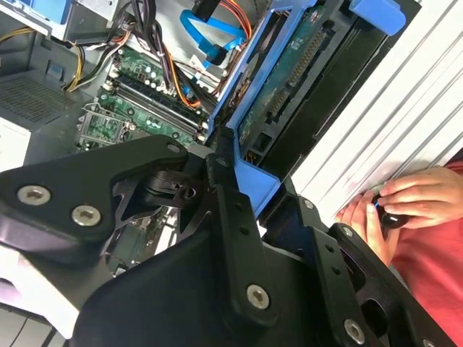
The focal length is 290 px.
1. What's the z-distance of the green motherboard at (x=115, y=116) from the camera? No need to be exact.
43 cm.
